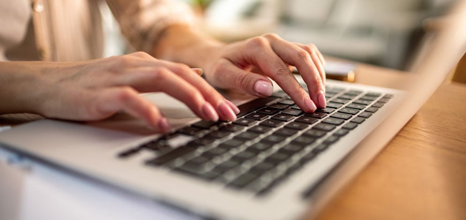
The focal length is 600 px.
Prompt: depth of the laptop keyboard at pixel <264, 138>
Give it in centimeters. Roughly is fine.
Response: 43 centimeters

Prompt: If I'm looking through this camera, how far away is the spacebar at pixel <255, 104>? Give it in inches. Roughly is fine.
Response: 21 inches

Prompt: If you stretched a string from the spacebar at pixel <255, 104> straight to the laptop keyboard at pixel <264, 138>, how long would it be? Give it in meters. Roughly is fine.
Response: 0.11 meters

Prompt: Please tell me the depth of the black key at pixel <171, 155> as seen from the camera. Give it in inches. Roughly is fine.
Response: 15 inches

